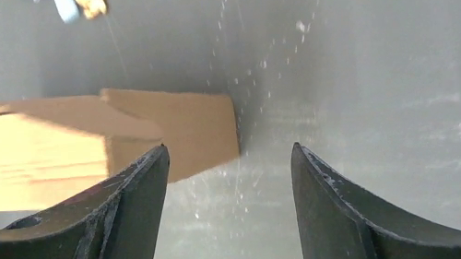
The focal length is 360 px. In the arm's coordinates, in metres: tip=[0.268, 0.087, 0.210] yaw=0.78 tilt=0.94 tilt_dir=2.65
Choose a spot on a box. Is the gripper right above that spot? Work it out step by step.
Box: at (178, 127)
Going straight down, the gripper lands at: (313, 128)
Gap right in the image ≈ -0.078 m
Gap up in the image ≈ 0.004 m
Image right, in the arm's axes = (cos(yaw), sin(yaw)) = (cos(0.78), sin(0.78)) = (0.711, 0.703)
Image up, in the arm's axes = (-sin(yaw), cos(yaw)) = (-0.703, 0.711)
Move = gap right × image right + gap up × image up = -0.078 × (0.711, 0.703) + 0.004 × (-0.703, 0.711) = (-0.058, -0.052) m
New position = tip + move = (0.268, 0.087) + (-0.058, -0.052) = (0.210, 0.035) m
Length of the move = √((-0.058)² + (-0.052)²) = 0.078 m
Lined up (within 0.02 m)? 0.078 ≥ 0.02, so no
